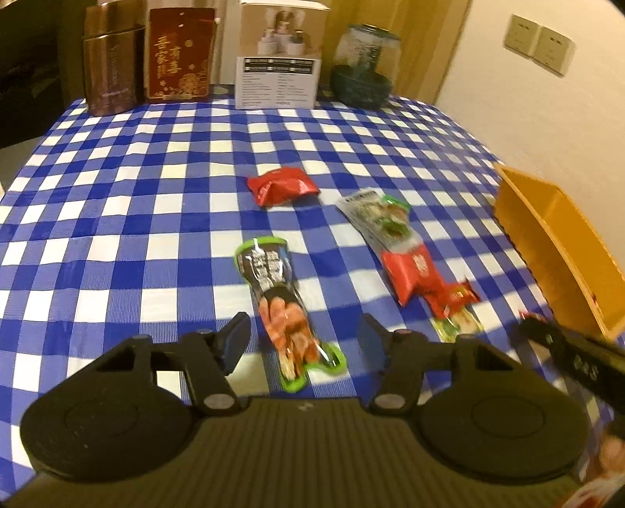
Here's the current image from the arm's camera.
Need the closer of the spot at pixel column 307, row 186 and the spot at pixel column 278, row 164 to the camera.
Answer: The spot at pixel column 307, row 186 is the nearer one.
Measure the straight-line distance from the spot at pixel column 186, row 154 to the spot at pixel column 266, row 29. (Unit: metres)
Answer: I get 0.225 m.
Distance from camera: which is greater, the spot at pixel column 183, row 208 or the spot at pixel column 186, row 154?
Answer: the spot at pixel column 186, row 154
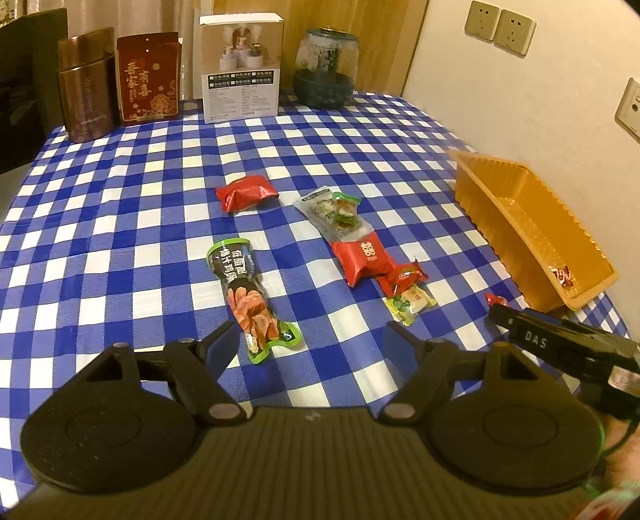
Need the closer of the spot at pixel column 165, row 105 and the spot at pixel column 313, row 185 to the camera.
Answer: The spot at pixel column 313, row 185 is the nearer one.
Measure the straight-line distance from the spot at pixel column 541, row 229 to the spot at pixel column 503, row 298. (Unit: metres)
Answer: I get 0.238 m.
Distance from camera: which is greater, the spot at pixel column 515, row 293 or the spot at pixel column 512, row 183?
Answer: the spot at pixel column 512, row 183
